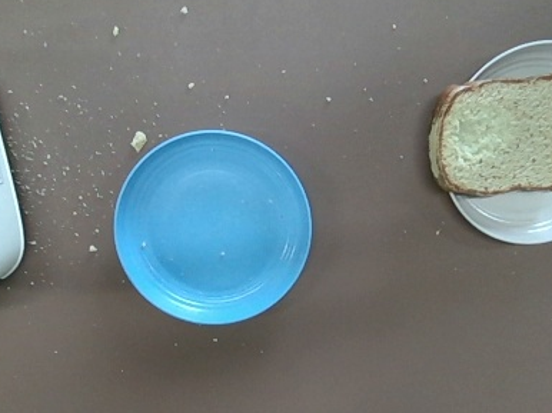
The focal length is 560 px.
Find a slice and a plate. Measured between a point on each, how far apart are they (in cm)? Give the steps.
Slice: at (495, 127), depth ≈ 52.4 cm
Plate: at (212, 206), depth ≈ 57.0 cm
Gap in the image plane ≈ 28.0 cm
Depth gap = 57.0 - 52.4 = 4.6 cm
Total distance = √(gap in the image plane² + depth gap²) = √(28.0² + 4.6²) = 28.4 cm
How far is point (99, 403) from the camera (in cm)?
62.8
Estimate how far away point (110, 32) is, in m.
0.531
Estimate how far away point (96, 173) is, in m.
0.564
